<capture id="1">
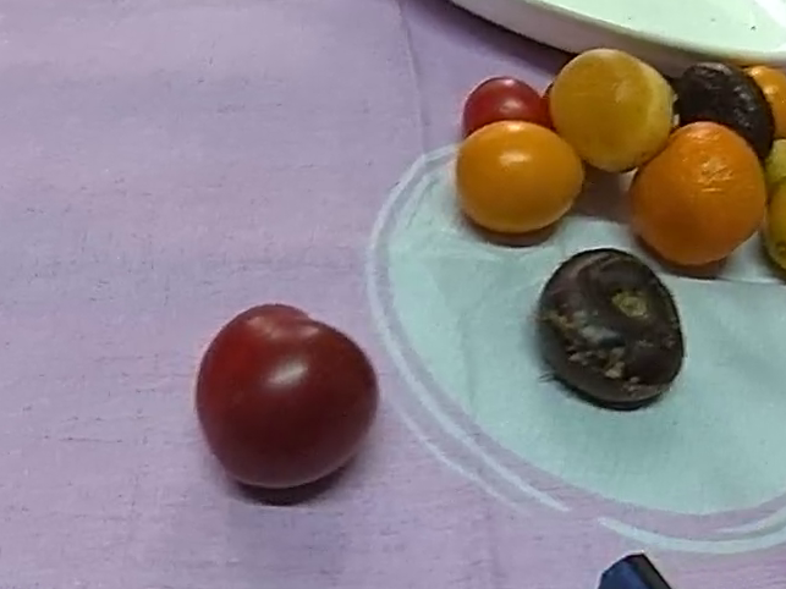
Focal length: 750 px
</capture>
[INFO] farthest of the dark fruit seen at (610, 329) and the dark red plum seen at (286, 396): the dark fruit
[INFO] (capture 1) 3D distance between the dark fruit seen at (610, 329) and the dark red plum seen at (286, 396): 8.6 cm
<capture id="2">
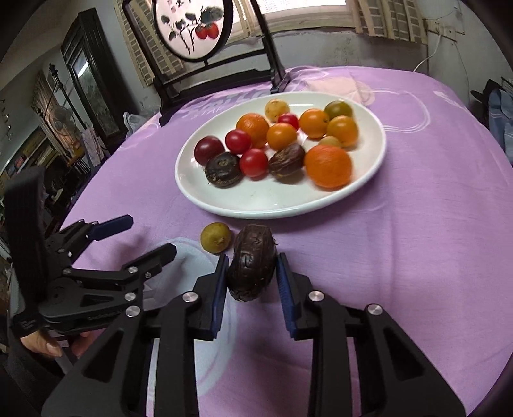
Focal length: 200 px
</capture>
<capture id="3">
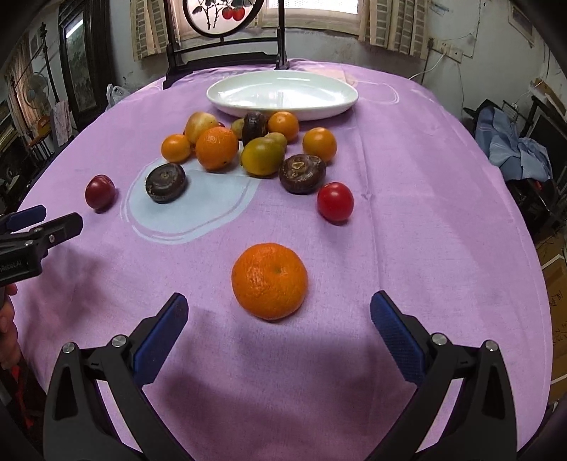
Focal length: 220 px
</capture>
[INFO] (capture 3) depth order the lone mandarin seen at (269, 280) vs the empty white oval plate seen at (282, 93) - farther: the empty white oval plate
